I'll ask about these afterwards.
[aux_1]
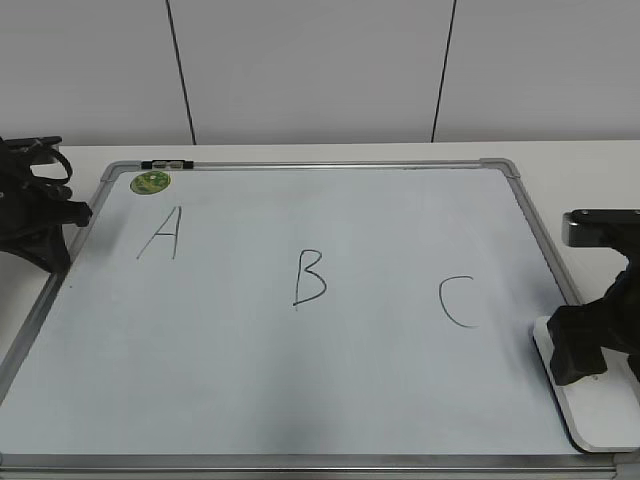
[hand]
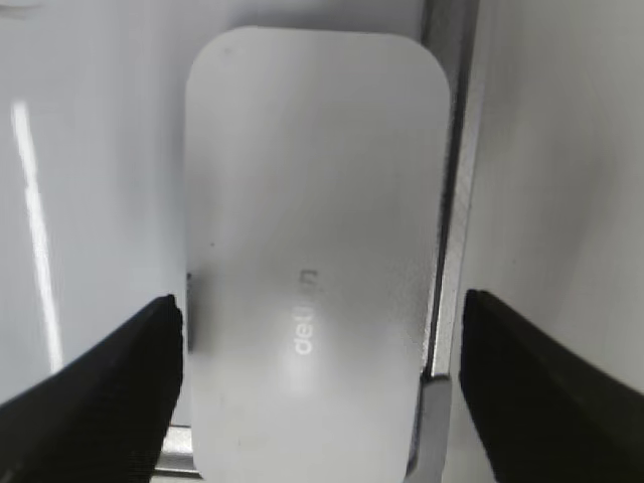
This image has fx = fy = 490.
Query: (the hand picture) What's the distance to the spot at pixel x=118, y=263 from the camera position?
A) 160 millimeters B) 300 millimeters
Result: A
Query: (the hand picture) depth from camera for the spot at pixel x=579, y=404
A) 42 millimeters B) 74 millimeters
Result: B
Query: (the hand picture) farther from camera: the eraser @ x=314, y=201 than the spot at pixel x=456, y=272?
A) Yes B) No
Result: B
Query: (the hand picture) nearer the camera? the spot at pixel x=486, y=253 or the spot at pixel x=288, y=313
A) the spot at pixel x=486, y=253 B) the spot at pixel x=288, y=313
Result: B
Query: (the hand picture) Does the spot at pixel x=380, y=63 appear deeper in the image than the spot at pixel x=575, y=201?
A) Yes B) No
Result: B
